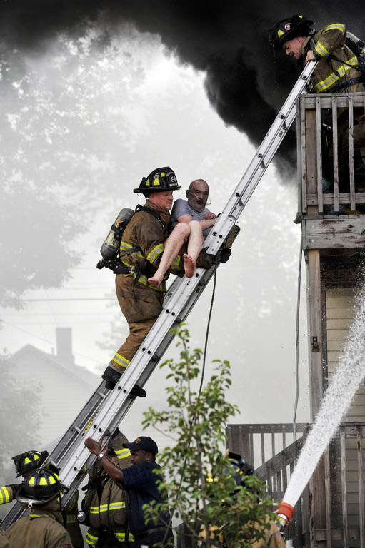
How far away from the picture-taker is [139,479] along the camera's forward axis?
43.6 ft

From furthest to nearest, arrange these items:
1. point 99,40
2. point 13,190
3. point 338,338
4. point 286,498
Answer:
point 13,190, point 99,40, point 338,338, point 286,498

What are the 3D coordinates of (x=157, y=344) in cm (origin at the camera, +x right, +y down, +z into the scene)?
(-20, 57, 1481)

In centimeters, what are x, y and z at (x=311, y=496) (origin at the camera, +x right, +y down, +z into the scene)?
(104, 181, 1502)

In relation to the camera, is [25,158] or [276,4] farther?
[25,158]

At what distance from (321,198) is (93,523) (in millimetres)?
3480

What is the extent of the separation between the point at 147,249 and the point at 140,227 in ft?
0.80

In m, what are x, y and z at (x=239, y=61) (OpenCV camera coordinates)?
(0.93, -3.45, 30.08)

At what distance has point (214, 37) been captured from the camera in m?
31.0

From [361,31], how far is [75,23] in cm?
945

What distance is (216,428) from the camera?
385 inches

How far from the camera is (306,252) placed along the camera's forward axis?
1570 cm

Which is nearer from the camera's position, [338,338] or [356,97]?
[356,97]

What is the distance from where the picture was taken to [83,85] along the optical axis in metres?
66.7

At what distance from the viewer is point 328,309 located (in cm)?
2039

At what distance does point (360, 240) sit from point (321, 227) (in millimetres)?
346

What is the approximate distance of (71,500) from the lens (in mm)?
15820

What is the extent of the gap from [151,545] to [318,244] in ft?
10.7

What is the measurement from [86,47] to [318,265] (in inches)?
1684

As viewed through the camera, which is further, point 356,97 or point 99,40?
point 99,40

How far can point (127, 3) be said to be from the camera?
34.3 meters

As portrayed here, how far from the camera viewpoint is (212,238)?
15.3m

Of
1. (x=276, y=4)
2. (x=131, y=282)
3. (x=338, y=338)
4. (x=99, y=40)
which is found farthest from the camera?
(x=99, y=40)
